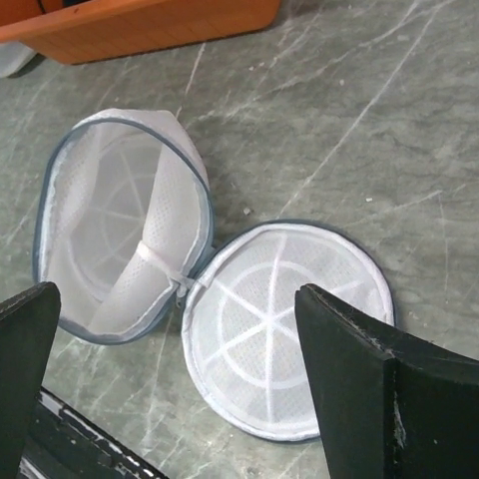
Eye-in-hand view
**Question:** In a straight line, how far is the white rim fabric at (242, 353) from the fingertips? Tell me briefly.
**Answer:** Something like 18.3 cm.

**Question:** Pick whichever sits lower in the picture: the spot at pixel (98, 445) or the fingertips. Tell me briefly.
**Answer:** The spot at pixel (98, 445) is lower in the picture.

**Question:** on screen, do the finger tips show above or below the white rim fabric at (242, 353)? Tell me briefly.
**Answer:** In the picture, the finger tips are above the white rim fabric at (242, 353).

